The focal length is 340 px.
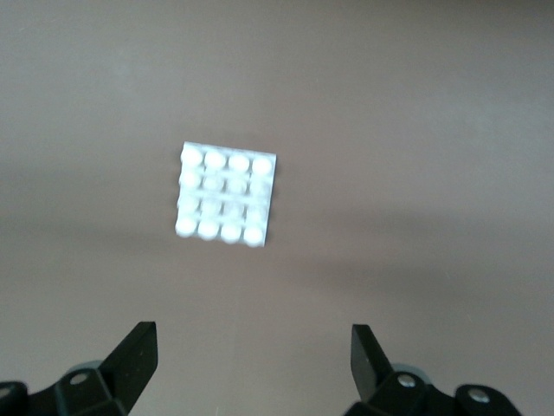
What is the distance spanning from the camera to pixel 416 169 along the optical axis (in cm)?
46.1

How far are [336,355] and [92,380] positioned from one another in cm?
46.9

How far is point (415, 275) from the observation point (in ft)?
1.60

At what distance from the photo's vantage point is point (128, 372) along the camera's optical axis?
12.1 centimetres

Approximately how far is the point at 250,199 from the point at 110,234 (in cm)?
21.3

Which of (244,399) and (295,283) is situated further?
(244,399)

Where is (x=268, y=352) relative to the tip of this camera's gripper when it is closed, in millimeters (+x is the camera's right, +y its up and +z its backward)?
(-5, -161, -353)

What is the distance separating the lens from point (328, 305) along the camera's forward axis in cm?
50.0

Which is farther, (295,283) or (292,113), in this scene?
(295,283)

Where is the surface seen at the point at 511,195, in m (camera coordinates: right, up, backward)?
(0.325, 0.020, -0.465)

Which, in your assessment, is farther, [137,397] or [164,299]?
[164,299]

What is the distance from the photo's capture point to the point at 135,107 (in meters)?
0.45

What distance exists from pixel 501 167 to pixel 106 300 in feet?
1.98

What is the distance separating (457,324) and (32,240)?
647 millimetres

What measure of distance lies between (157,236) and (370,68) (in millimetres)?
373

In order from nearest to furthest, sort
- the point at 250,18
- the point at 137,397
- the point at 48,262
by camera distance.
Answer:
1. the point at 137,397
2. the point at 250,18
3. the point at 48,262

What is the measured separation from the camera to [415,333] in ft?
1.66

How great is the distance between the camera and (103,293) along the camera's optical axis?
503 mm

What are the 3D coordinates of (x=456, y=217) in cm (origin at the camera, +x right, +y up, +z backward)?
(25.2, -1.2, -47.2)

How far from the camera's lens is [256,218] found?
1.551ft

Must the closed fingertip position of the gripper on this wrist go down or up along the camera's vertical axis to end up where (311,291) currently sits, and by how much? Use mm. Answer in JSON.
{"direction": "down", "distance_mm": 62}

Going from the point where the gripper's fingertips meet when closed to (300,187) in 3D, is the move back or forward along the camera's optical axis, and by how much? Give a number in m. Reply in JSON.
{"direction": "forward", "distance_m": 0.305}

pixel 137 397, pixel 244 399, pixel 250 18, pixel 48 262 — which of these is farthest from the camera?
pixel 244 399

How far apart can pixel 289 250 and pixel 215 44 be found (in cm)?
29.5

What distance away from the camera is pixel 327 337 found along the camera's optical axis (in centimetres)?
51.0

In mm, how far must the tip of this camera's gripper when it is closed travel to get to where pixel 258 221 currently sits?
313

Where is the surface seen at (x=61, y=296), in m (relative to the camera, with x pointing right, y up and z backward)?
(-0.331, -0.133, -0.505)
